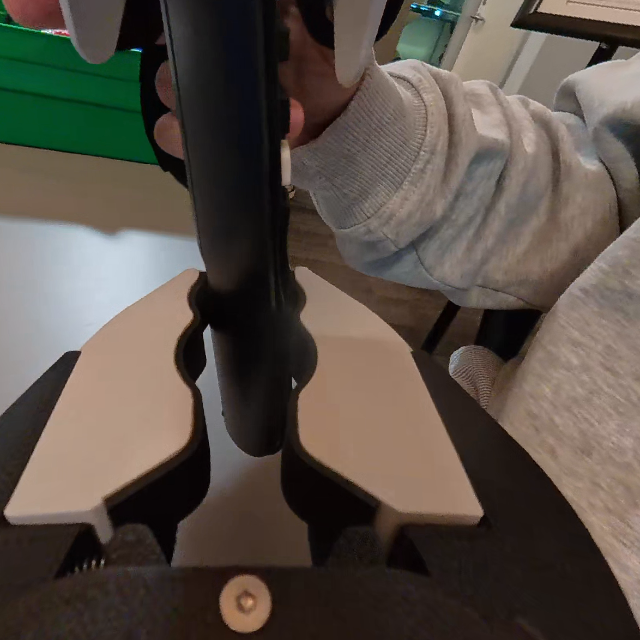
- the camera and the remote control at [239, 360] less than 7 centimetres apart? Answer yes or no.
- No
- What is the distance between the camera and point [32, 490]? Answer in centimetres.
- ~6.1 centimetres
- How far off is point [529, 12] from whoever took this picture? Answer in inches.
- ~27.4 inches
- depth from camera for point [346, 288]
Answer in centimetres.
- ~166.3 centimetres
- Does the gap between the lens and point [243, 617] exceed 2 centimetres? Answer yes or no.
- Yes
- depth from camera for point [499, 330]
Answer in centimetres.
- ~46.4 centimetres
